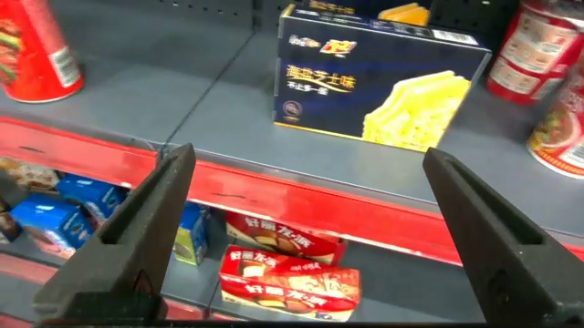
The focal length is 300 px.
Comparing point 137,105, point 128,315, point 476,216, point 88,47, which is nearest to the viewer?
point 128,315

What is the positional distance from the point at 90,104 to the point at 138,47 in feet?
0.42

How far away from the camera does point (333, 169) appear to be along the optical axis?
0.27 m

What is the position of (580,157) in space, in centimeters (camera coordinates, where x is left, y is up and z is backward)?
(-27.3, 0.6, -27.9)

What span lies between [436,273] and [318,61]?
0.60 metres

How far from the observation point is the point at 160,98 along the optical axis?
32.1 cm

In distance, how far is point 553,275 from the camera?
6.6cm

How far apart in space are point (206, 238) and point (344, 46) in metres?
0.52

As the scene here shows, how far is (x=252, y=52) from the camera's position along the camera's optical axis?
422mm

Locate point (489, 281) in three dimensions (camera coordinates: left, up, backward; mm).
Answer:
(-55, -32, -81)

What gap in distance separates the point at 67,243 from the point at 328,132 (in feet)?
1.71

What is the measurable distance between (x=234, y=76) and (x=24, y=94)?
210 mm

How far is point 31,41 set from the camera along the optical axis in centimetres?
26.0

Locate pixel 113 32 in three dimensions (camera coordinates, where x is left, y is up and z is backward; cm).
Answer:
(24.9, 18.5, -41.5)

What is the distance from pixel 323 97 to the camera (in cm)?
28.9

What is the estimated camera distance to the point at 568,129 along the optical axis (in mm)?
277

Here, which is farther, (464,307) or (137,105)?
(464,307)

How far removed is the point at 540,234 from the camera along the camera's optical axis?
77mm

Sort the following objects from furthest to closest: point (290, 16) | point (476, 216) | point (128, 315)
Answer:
point (290, 16), point (476, 216), point (128, 315)

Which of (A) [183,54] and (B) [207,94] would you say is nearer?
(B) [207,94]

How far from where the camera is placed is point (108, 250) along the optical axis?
7.1 centimetres

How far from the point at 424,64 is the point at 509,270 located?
0.719 ft

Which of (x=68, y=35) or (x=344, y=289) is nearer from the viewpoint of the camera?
(x=68, y=35)
